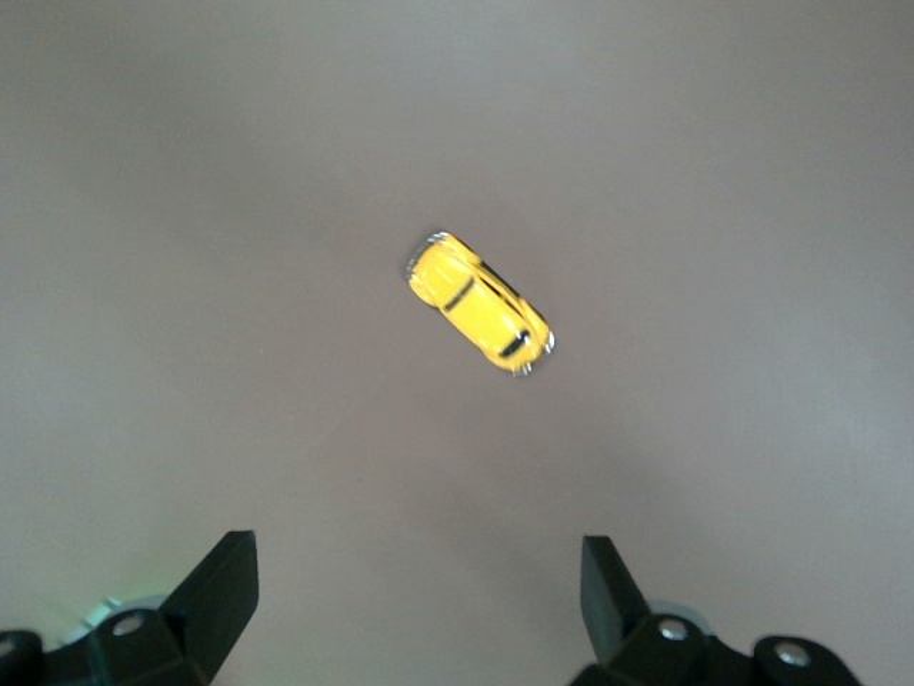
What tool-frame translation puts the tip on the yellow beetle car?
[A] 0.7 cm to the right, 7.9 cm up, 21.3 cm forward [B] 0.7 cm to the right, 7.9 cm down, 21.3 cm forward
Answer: A
